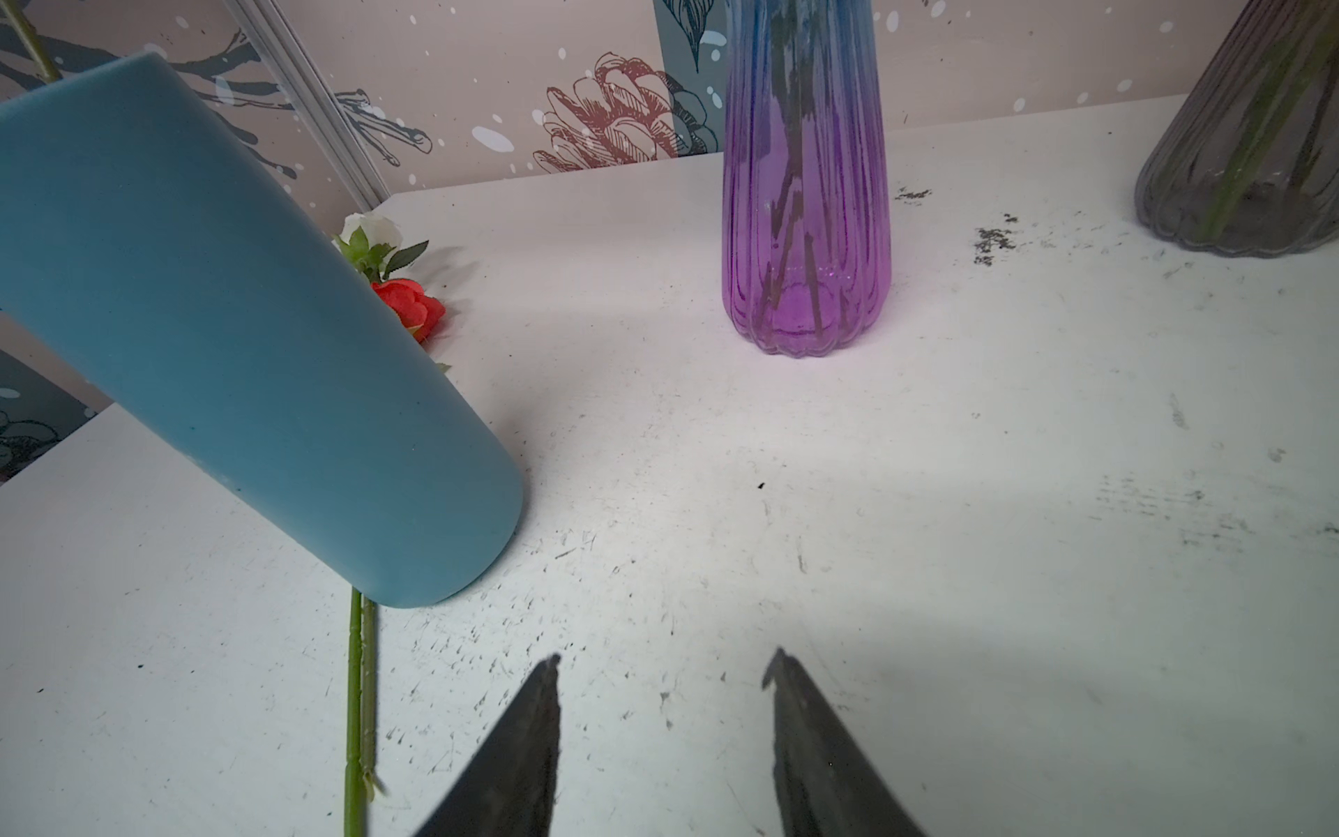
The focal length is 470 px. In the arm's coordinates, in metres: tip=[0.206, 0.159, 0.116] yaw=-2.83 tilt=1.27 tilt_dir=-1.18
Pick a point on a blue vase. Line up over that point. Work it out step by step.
Blue vase: at (239, 326)
Spot straight below the gripper: (738, 785)
Offset right in the picture: about -0.127 m
Offset up in the picture: about 0.092 m
Picture right, in the arm's axes = (cos(yaw), sin(yaw)) = (cos(-2.83), sin(-2.83)) = (-0.952, -0.307)
Picture up, in the arm's axes = (-sin(yaw), cos(yaw)) = (0.307, -0.952)
Move = offset right * picture right + offset up * picture up = -0.127 * (-0.952, -0.307) + 0.092 * (0.307, -0.952) = (0.149, -0.049) m
Goal = tip + move = (0.206, 0.159) + (0.149, -0.049) = (0.355, 0.110) m
Length of the move = sqrt(0.149^2 + (-0.049)^2) = 0.157 m
Lined up to begin with (within 0.02 m)? 0.157 >= 0.02, so no
